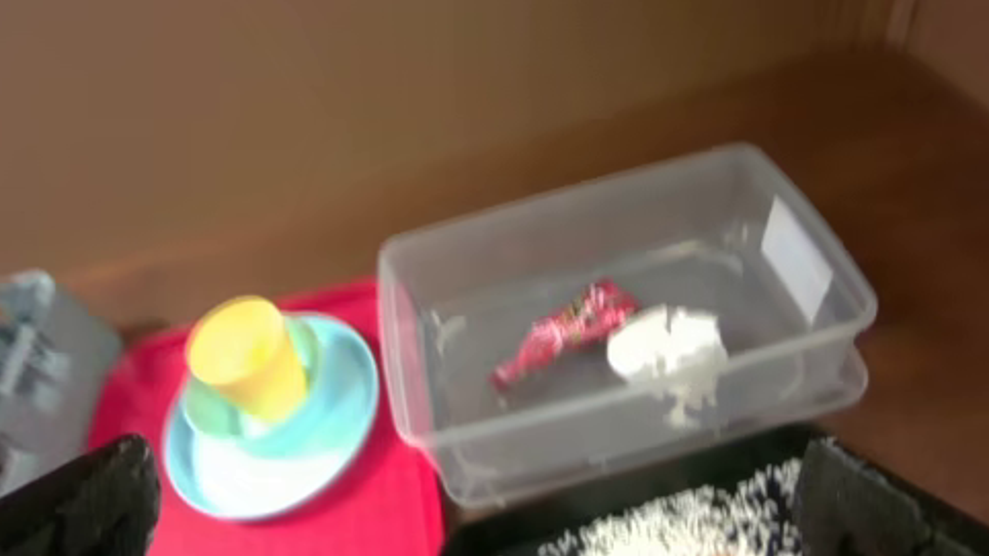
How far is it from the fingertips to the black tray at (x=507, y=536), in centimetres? I estimate 39.5 cm.
